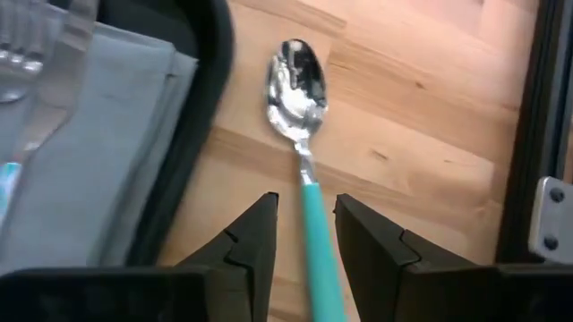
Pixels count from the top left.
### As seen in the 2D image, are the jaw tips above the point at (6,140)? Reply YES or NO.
NO.

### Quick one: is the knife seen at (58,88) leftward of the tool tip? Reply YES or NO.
YES

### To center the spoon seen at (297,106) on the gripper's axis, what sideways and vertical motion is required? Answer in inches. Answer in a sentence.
To center the spoon seen at (297,106) on the tool axis, the gripper moves 0.1 inches left and 0.9 inches up.

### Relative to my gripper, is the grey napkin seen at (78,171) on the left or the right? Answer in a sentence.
In the photo, the grey napkin seen at (78,171) is found to the left of the gripper.

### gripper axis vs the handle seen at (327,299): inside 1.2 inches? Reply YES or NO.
NO

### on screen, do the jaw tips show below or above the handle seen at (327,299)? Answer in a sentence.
In the photo, the jaw tips are above the handle seen at (327,299).

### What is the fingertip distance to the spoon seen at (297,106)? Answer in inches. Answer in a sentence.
The distance separating the spoon seen at (297,106) from the fingertips is 3.4 inches.

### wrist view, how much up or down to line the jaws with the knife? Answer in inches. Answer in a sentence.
To bring the jaws onto the knife vertically in the wrist view, the gripper should travel 1.4 inches up.

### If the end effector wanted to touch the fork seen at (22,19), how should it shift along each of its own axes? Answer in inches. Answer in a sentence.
To bring the fingertips to the fork seen at (22,19), the gripper must move 6.4 inches left, 2.9 inches up and 3.5 inches forward.

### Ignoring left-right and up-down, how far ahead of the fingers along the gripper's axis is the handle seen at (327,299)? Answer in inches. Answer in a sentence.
In the gripper's forward direction, the gap from the tips to the handle seen at (327,299) measures 1.1 inches.

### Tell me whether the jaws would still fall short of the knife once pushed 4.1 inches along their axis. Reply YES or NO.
NO

